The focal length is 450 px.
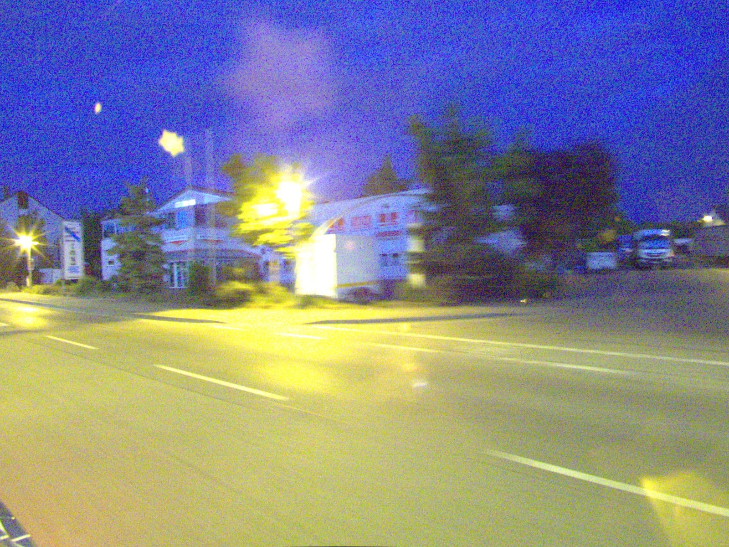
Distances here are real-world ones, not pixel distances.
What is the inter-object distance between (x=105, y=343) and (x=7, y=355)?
175cm

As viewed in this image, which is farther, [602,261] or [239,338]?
[602,261]

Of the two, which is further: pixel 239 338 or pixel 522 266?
pixel 522 266

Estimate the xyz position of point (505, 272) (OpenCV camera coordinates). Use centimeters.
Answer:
(489, -2, 1600)

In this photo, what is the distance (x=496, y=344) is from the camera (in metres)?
9.02

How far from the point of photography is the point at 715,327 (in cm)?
1022

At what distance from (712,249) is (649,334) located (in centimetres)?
5275

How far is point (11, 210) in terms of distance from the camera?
6003cm

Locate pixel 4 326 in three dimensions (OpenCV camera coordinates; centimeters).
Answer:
(-1108, 158, 1353)

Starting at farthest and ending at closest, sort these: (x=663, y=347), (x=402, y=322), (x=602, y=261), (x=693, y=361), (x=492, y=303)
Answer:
(x=602, y=261)
(x=492, y=303)
(x=402, y=322)
(x=663, y=347)
(x=693, y=361)

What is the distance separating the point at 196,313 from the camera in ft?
50.7

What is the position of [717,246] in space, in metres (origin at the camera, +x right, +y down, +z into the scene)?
(37.30, -2.74, 49.77)

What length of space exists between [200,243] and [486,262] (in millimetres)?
30618

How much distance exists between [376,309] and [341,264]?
2505 mm

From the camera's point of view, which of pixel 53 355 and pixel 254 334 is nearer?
pixel 53 355

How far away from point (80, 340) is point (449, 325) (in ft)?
29.1

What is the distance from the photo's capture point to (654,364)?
6894 mm

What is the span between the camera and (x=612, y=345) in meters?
8.48

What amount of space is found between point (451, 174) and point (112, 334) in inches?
430

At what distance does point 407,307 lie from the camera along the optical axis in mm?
14927

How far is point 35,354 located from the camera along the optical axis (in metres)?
8.47

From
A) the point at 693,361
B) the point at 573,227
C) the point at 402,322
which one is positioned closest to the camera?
the point at 693,361

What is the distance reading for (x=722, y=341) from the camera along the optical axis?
28.4ft
